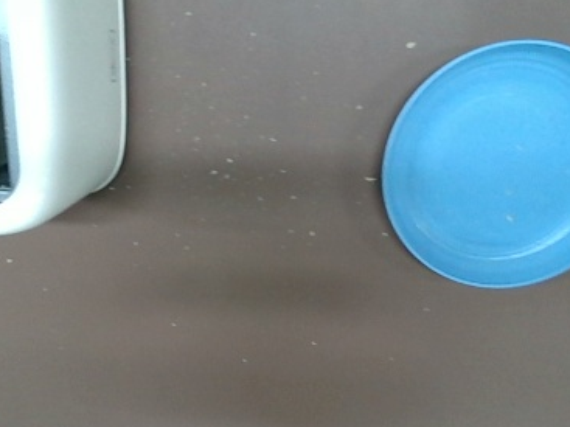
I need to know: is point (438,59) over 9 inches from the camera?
Yes

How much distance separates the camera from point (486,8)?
Approximately 0.483 metres

